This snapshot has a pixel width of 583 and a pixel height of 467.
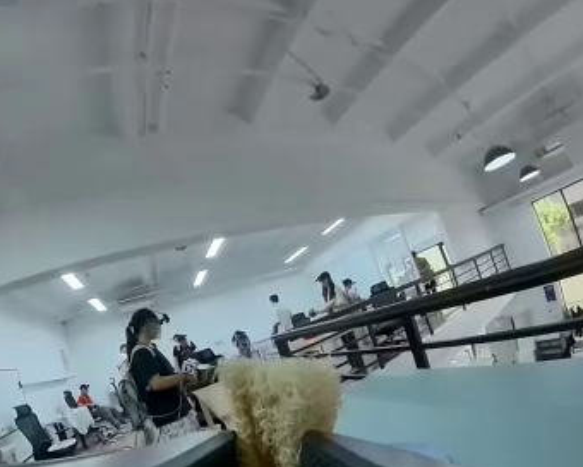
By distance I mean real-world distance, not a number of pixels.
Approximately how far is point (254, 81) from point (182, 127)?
967 millimetres

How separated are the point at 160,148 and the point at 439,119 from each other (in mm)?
4743

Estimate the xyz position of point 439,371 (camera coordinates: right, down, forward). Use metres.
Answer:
(0.573, 0.485, 0.802)

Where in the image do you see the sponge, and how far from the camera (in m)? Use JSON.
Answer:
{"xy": [273, 390], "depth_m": 0.085}

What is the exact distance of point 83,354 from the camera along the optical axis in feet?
13.412

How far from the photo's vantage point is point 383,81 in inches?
141.20

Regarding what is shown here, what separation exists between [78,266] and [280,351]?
2.025m

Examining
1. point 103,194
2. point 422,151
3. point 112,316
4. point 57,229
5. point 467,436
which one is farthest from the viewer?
point 422,151

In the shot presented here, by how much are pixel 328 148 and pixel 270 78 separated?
1.568m

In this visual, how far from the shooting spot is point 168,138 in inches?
106.30

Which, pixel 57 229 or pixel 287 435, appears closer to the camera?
pixel 287 435

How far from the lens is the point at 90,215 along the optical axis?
6.300ft

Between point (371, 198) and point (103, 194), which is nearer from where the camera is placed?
point (103, 194)

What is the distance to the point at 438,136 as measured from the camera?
507.4cm

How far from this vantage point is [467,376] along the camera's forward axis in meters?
0.674

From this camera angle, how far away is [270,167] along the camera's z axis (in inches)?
127.38

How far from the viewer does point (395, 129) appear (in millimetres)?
4725

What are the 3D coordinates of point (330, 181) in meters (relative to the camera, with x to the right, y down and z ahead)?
(0.542, -0.745, 3.707)
